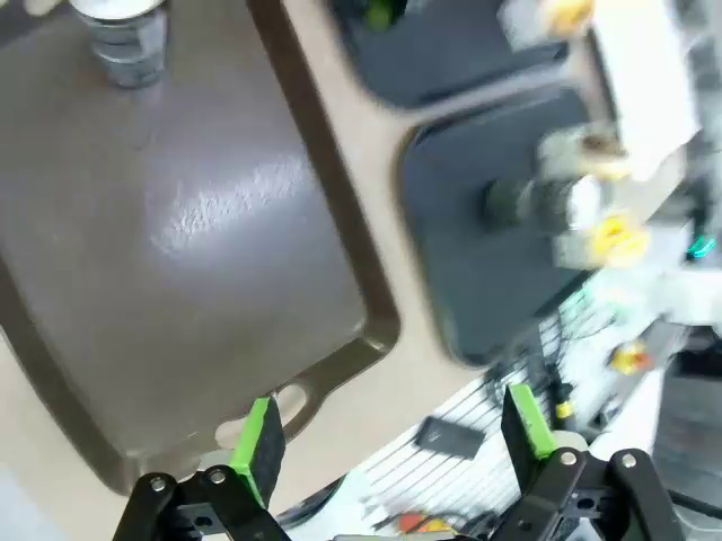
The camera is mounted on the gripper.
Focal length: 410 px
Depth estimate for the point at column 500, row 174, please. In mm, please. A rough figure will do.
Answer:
Close to 418mm.
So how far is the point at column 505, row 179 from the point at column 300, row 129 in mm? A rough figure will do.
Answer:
The distance is about 236mm.
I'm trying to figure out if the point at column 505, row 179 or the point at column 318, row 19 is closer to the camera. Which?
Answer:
The point at column 318, row 19 sits closer.
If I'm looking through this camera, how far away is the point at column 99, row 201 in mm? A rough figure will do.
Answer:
Close to 247mm.
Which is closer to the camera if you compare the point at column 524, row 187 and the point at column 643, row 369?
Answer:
The point at column 524, row 187 sits closer.
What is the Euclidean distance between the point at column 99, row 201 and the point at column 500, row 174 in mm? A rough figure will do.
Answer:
Looks like 383mm.
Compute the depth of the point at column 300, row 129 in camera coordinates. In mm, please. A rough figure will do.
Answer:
Estimated at 308mm.
